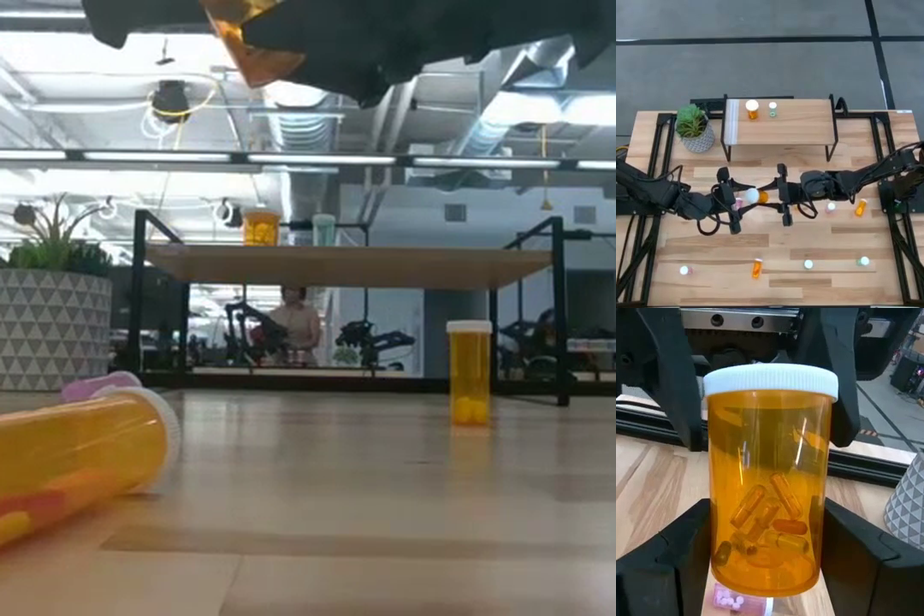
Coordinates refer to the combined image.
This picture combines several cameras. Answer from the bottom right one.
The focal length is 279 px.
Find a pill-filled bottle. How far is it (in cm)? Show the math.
Location: (769, 482)
Endpoints: (770, 364), (770, 596)
Apparent size = 596 − 364 = 232 px
Actual size ≈ 6.9 cm
Distance from the camera = focal length × actual size ÷ apparent size = 279 × 6.9 ÷ 232 = 8.3 cm
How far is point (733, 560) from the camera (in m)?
0.087
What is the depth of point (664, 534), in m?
0.074
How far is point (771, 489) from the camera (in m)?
0.083
